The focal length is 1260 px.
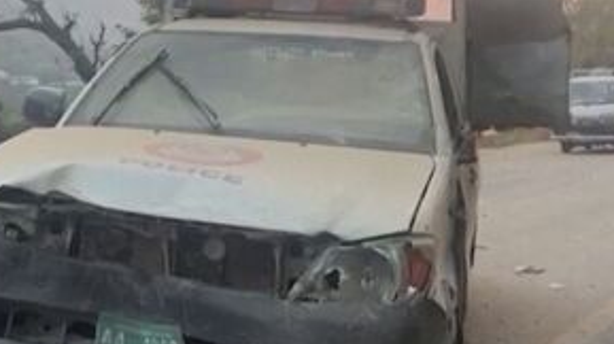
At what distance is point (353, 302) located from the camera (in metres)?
3.84

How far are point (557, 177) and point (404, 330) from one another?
18.6 meters

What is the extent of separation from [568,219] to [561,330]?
6643 mm

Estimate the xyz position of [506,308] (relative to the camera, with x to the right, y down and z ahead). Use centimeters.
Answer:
(139, 96, 890)

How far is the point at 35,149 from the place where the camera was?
466 cm

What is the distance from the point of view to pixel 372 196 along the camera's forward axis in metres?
4.20

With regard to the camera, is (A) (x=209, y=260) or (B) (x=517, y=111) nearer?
(A) (x=209, y=260)

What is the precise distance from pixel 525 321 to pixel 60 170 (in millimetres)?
4969

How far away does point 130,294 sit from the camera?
391 centimetres

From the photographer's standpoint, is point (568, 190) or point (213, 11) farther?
point (568, 190)

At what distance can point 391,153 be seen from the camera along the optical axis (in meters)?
4.93

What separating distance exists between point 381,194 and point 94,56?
2600 centimetres

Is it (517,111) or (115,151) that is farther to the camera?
(517,111)

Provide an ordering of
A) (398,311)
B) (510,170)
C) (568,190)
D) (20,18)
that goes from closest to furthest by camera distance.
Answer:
(398,311), (568,190), (510,170), (20,18)

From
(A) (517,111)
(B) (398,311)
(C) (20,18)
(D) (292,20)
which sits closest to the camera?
(B) (398,311)

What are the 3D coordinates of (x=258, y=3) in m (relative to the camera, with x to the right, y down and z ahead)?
(-0.24, -0.82, 6.13)

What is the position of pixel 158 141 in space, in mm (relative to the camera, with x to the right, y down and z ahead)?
(-575, -119, 4856)

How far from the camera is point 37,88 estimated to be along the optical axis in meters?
6.14

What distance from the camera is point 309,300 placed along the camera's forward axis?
12.6 ft

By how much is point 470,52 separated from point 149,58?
342 centimetres

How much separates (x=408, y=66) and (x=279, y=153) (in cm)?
106

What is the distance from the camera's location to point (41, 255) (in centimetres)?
400

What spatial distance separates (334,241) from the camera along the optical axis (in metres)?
3.87
